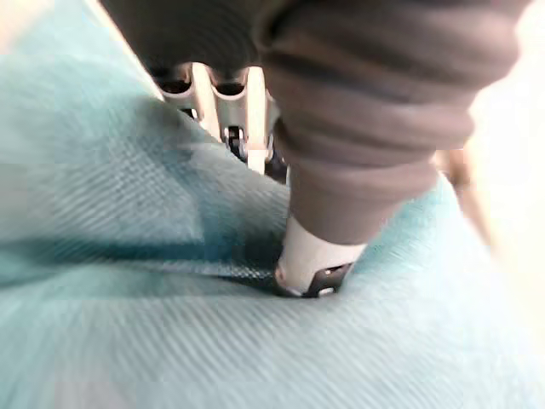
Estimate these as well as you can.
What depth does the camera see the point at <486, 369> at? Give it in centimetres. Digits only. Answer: 9.4
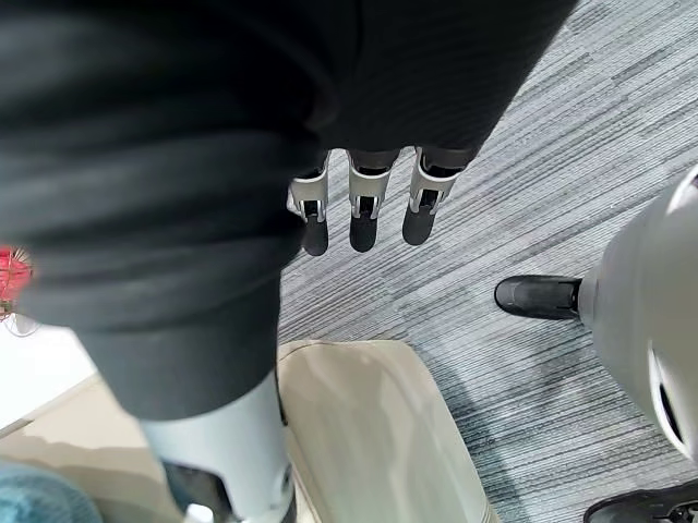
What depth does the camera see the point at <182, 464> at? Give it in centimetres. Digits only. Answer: 6.4
